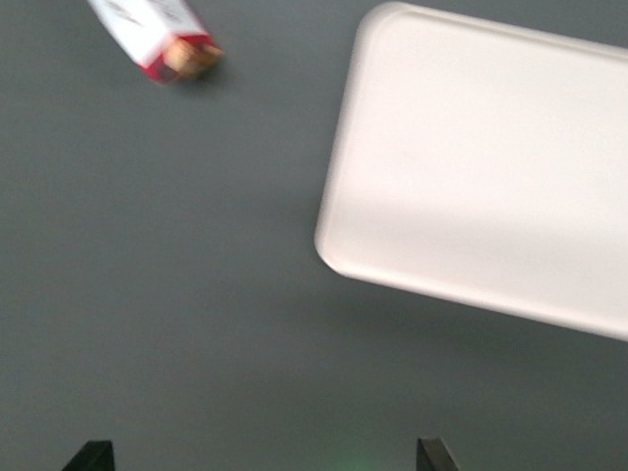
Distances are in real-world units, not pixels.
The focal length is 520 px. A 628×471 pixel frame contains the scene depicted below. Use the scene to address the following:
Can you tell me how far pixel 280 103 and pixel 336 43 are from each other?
7.4 cm

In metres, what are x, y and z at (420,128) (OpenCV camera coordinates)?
(0.101, -0.101, 0.503)

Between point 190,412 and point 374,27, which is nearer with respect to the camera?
point 374,27

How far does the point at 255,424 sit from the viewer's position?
619 millimetres

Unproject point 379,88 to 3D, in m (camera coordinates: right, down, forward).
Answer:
(0.060, -0.136, 0.495)

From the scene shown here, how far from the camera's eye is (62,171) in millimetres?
537

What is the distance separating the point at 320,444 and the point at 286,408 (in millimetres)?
67

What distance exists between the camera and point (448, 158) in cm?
51.1

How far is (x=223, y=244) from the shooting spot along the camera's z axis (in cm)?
55.2

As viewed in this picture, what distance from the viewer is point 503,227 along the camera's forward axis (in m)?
0.528

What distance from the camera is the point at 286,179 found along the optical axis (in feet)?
1.732

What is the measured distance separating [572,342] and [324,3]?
432 millimetres

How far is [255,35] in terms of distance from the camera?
492 mm

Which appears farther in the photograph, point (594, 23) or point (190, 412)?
point (190, 412)

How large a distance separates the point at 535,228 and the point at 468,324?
4.84 inches

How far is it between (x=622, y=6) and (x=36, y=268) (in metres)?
0.633

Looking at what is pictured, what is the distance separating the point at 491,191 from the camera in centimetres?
51.8

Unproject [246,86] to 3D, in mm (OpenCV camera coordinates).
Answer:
(-65, -142, 505)

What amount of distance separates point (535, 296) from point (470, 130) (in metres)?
0.192

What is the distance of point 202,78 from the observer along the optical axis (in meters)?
0.507
